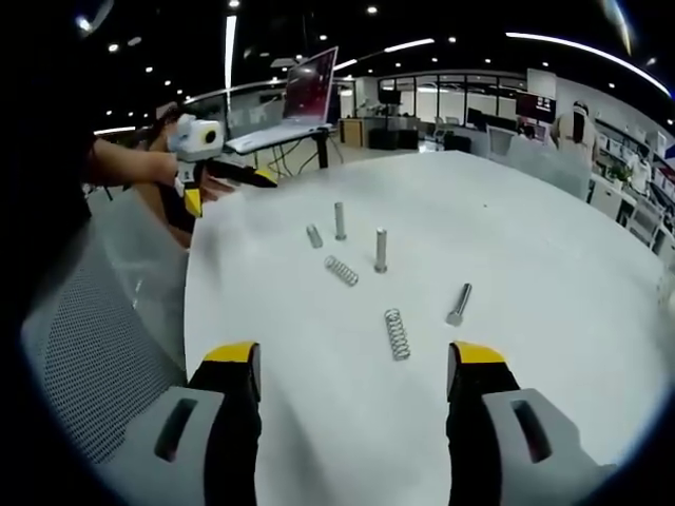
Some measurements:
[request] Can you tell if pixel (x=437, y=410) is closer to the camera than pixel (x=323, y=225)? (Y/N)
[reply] Y.
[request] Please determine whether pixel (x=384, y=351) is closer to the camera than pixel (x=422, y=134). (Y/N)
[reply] Y.
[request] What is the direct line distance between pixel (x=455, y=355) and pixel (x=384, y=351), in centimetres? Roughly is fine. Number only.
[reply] 11
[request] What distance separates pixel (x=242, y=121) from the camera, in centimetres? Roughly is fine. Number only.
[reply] 445
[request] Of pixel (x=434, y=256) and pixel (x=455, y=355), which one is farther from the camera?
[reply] pixel (x=434, y=256)
